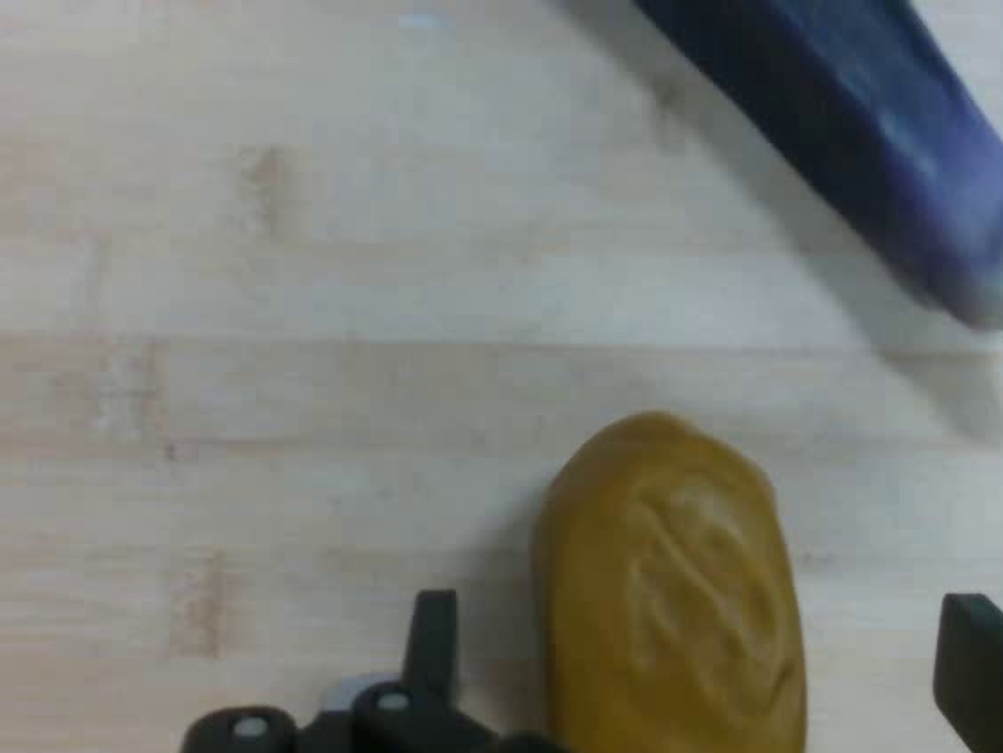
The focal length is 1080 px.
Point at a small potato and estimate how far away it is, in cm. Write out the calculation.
Location: (674, 610)
Endpoints: (541, 618), (794, 595)
Size in pixels = √((794 - 541)² + (618 - 595)²) = 254 px
Real size ≈ 4.5 cm
Depth = focal length × real size / size in pixels = 1080 × 4.5 / 254 = 19.1 cm
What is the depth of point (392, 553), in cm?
23.7
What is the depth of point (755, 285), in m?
0.256
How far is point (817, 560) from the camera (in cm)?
24.3
